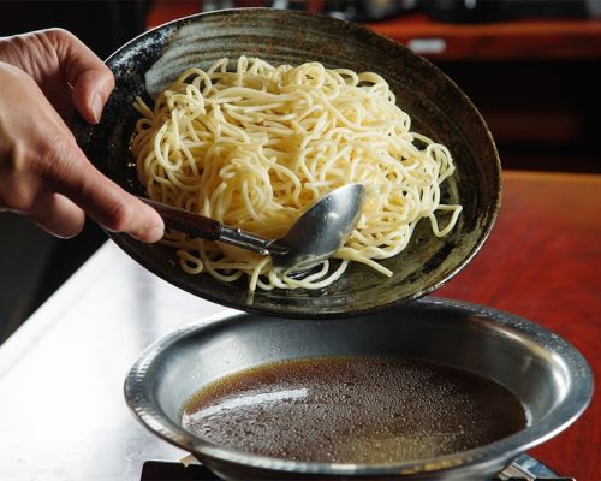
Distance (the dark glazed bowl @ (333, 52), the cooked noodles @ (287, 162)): 10 centimeters
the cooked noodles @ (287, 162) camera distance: 86 centimeters
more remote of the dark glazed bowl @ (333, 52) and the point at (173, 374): the dark glazed bowl @ (333, 52)
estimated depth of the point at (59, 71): 90 centimeters
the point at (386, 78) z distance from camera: 92 centimeters
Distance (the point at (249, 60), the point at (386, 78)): 8 centimeters
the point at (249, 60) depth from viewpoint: 90 centimeters
